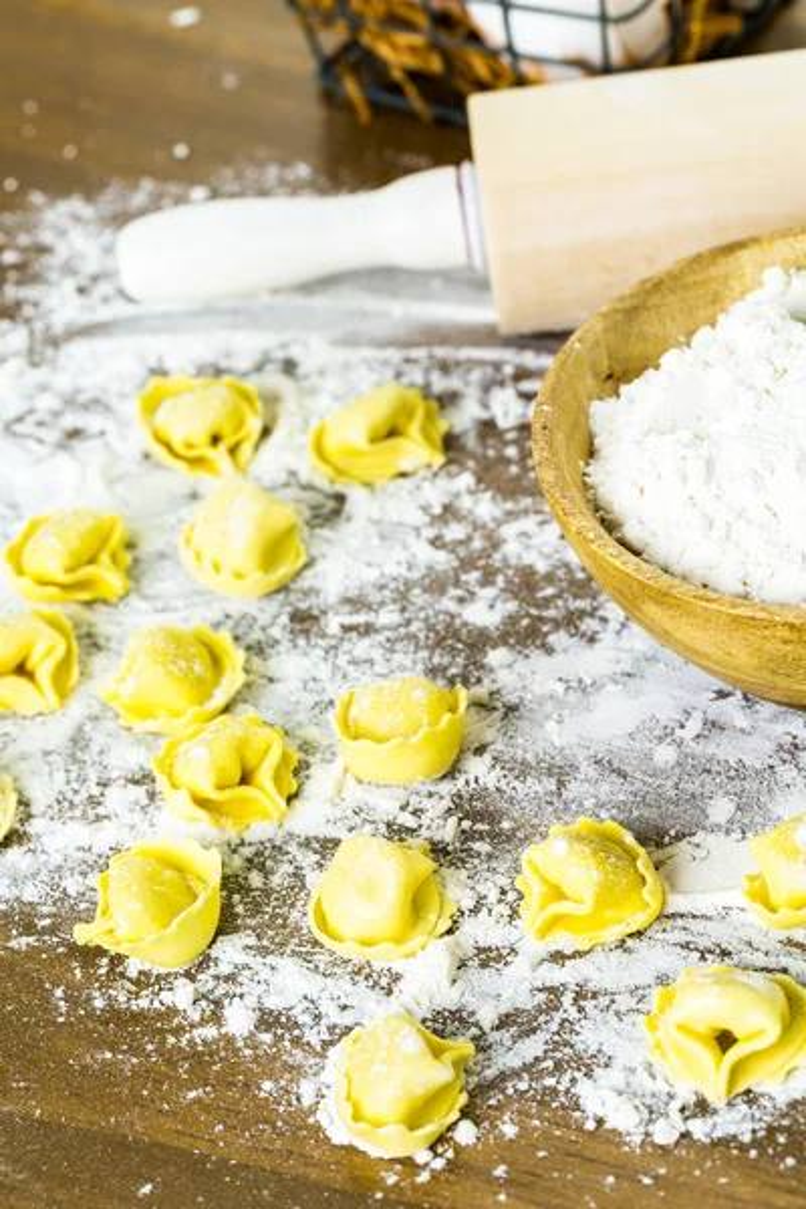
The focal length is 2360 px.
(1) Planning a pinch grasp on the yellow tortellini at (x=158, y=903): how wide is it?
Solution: approximately 0.036 m
